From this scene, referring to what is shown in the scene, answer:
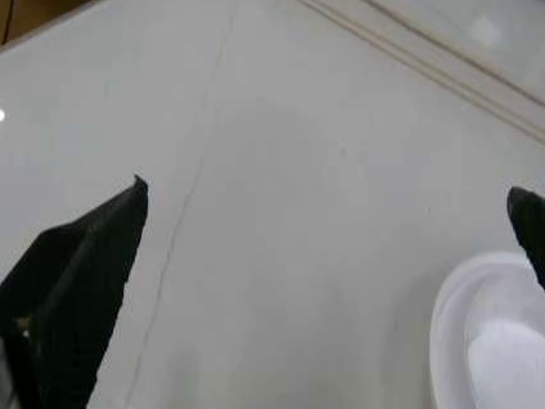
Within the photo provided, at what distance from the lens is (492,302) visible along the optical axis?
206 millimetres

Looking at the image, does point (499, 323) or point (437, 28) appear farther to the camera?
point (437, 28)

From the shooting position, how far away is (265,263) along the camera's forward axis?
20.4 cm

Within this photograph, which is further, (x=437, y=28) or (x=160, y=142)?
(x=437, y=28)

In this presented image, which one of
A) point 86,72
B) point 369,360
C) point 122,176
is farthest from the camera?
point 86,72

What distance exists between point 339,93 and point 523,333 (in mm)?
149

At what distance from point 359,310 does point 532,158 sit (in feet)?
0.522

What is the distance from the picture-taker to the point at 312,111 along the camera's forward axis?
0.865 ft

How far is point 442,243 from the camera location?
22.3cm

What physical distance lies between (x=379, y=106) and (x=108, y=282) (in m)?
0.220

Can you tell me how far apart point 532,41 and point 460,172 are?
16.6cm

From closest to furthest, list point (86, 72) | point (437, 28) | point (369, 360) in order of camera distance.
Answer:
point (369, 360), point (86, 72), point (437, 28)

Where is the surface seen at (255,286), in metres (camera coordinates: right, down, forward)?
(-0.008, 0.029, 0.197)

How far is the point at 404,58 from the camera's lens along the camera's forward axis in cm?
30.7

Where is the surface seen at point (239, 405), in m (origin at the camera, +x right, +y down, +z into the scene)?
(-0.013, 0.061, 0.169)

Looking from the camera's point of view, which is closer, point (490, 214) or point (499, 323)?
point (499, 323)

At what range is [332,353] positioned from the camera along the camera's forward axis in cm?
18.5

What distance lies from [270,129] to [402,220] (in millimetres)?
86

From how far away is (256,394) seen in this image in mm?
173

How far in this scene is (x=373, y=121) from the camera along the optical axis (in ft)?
0.873

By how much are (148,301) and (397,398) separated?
0.370ft

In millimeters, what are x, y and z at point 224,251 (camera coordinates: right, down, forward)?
(-23, 17, 204)

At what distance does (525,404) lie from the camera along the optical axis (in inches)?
7.18
